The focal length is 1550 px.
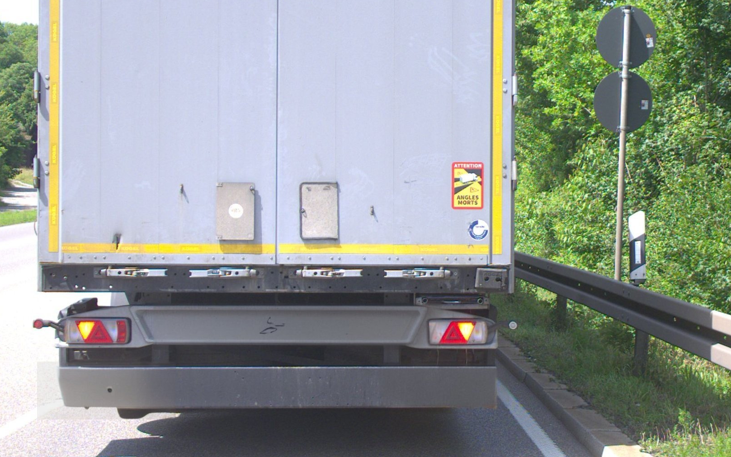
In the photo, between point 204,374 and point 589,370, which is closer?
point 204,374

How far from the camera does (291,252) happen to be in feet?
26.8

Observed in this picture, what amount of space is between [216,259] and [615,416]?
3.18 m

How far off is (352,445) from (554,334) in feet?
19.6

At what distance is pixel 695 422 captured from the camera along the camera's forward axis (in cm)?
933

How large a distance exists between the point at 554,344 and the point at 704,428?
192 inches

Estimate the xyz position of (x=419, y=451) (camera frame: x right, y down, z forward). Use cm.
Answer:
(31, 126, 884)

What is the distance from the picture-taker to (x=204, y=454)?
8796mm

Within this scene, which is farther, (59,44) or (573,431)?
(573,431)

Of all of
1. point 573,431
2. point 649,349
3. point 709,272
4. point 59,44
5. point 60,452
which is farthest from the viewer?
point 709,272

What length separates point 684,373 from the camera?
11658 mm

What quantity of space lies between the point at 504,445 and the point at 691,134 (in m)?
12.9

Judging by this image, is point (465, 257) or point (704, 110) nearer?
point (465, 257)

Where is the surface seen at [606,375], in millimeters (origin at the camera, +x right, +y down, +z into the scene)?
(1825, 1105, 11695)

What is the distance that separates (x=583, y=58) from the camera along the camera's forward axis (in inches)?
999

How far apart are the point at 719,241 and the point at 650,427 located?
29.8 feet

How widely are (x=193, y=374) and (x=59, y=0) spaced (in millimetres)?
2321

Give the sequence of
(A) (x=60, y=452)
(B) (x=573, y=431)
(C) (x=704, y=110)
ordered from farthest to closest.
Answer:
(C) (x=704, y=110) → (B) (x=573, y=431) → (A) (x=60, y=452)

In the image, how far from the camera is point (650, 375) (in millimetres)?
11494

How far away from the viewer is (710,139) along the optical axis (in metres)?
20.1

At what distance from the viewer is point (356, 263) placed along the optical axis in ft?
27.3

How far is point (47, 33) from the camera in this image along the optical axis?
8.11 meters

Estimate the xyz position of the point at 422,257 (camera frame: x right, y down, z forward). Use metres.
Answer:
(0.30, 0.15, 8.18)
